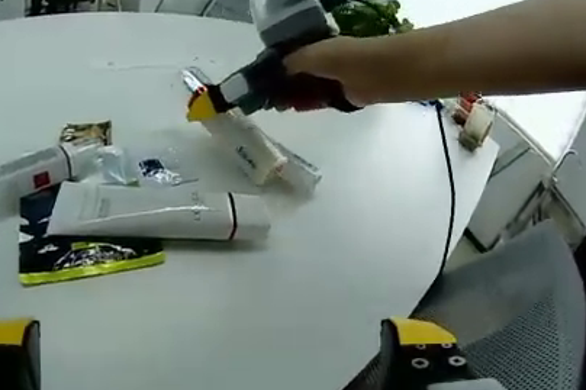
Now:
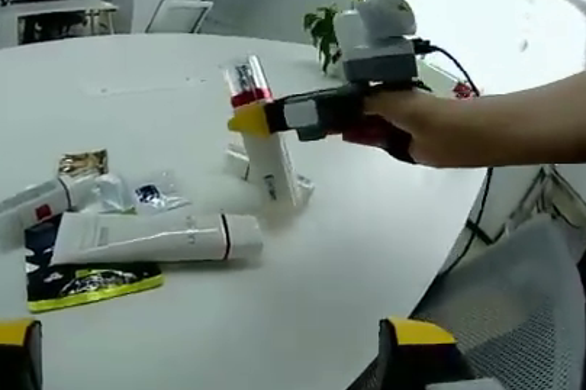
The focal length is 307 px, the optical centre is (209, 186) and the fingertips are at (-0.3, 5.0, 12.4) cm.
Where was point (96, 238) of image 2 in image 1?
[96, 210]
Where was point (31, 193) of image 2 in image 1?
[30, 159]
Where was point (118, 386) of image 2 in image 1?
[113, 369]
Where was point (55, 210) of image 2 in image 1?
[54, 179]
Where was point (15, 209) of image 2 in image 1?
[12, 175]
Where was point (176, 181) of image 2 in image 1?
[181, 157]
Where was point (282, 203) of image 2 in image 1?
[288, 185]
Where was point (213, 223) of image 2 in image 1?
[220, 201]
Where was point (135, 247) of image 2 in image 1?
[137, 221]
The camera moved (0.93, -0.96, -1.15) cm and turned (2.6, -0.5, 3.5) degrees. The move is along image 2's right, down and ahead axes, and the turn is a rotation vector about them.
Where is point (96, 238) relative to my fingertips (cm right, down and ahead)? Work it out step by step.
In image 1: (96, 210)
Lens distortion: small
Corrected for the turn = (96, 210) rotated by (-2.6, 0.5, -3.5) degrees = (101, 231)
Parallax in y = 231 - 238 = -7 px, too small to triangulate
Depth ≈ 25.5 cm
Right of the camera ≈ -10.0 cm
Down from the camera ≈ 4.6 cm
Offset = (right, down, depth) - fingertips = (-10.0, 4.6, 25.5) - (-0.3, 5.0, 12.4) = (-9.7, -0.4, 13.1) cm
Would the fingertips close on that exact spot? no
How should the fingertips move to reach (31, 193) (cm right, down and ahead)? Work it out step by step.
In image 1: (30, 159)
Lens distortion: too large to triangulate
Depth ≈ 26.2 cm
Right of the camera ≈ -17.3 cm
Down from the camera ≈ 0.7 cm
Offset = (right, down, depth) - fingertips = (-17.3, 0.7, 26.2) - (-0.3, 5.0, 12.4) = (-17.0, -4.3, 13.8) cm
Would the fingertips close on that exact spot? no
